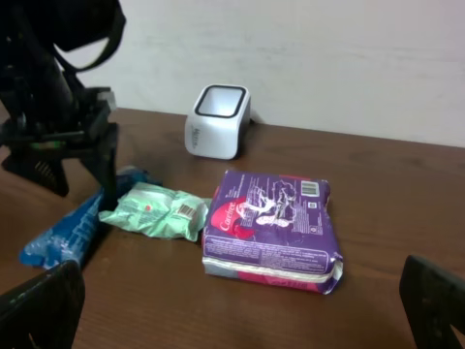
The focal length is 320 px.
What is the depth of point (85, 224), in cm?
32.4
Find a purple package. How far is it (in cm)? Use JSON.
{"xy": [269, 241], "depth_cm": 27.1}
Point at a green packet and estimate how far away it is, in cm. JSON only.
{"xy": [161, 212], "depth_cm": 33.8}
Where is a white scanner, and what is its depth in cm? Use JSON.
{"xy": [217, 120], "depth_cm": 47.7}
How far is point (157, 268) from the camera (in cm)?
31.2
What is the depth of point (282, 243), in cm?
26.9
